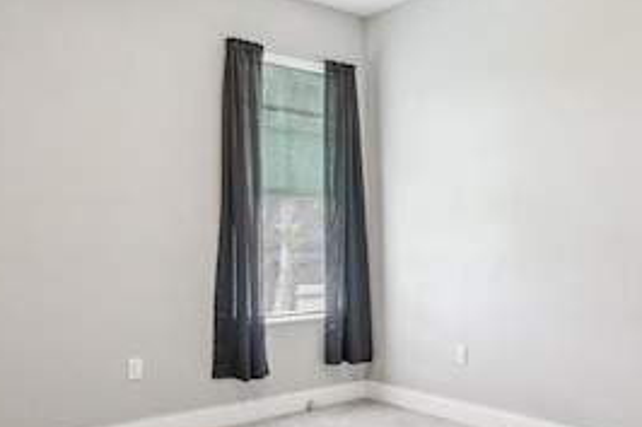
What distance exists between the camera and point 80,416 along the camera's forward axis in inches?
134

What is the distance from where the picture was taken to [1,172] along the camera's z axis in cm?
324

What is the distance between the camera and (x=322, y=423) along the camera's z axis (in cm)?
388

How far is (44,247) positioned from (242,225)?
1.08 m

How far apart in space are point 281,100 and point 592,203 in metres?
2.05

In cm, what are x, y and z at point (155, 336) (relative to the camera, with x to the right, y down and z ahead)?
(-91, 69, 367)

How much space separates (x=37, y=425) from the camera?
3.27m

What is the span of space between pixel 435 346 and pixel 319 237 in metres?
1.06

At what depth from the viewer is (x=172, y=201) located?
378 centimetres

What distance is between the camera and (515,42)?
3673 millimetres

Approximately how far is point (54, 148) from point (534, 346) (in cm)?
275

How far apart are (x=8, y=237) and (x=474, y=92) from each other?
2.67m

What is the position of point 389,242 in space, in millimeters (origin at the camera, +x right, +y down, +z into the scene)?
(490, 207, 4480)

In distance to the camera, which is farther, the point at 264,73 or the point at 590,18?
the point at 264,73

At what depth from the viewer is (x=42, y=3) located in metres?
3.39

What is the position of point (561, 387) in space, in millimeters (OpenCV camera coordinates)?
(1286, 928, 3367)

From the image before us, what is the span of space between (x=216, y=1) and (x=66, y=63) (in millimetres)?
1007

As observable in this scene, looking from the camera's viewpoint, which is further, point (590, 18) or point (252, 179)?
point (252, 179)

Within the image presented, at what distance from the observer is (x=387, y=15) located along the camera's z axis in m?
4.53

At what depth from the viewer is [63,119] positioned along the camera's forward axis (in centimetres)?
344
